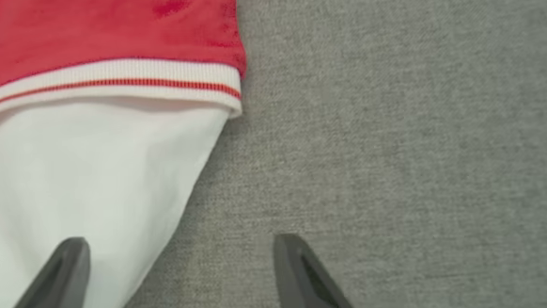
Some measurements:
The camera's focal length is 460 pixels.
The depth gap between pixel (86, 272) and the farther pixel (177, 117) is 4.2 cm.
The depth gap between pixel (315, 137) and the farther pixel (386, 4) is 2.4 cm.
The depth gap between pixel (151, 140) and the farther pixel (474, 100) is 2.3 cm.
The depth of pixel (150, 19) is 16.3 cm.
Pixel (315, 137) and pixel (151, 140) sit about 4.9 cm from each other.
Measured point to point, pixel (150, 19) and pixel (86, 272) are 10.2 cm apart.
